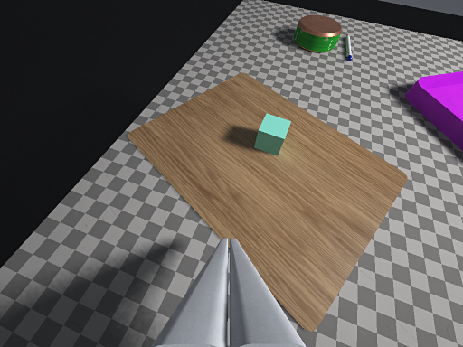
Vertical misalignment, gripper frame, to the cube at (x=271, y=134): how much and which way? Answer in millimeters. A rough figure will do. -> Up by 71 millimeters.
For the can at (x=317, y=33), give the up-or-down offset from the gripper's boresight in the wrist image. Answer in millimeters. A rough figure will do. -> Up by 226 millimeters.
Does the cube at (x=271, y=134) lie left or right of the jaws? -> Right.
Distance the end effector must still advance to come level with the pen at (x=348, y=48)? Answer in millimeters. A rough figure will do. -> 317 millimeters.
